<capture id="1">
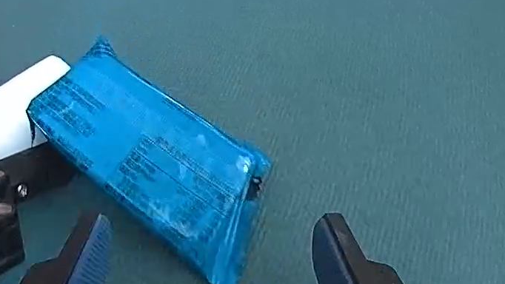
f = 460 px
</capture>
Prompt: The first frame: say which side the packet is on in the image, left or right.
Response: Left.

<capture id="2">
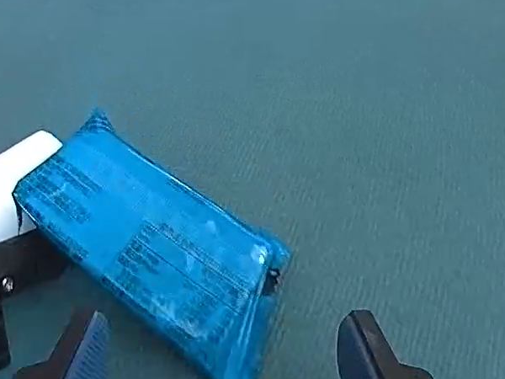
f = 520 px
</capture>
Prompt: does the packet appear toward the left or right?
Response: Left.

